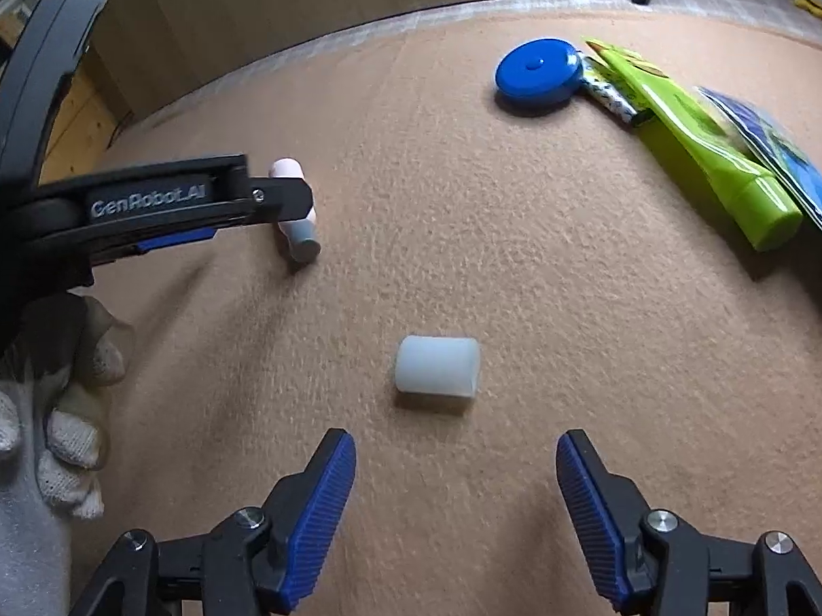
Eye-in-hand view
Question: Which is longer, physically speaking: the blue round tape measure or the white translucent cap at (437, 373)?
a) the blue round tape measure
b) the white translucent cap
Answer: a

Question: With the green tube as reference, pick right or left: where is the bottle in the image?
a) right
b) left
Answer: b

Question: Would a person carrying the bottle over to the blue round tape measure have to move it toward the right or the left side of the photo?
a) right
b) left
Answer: a

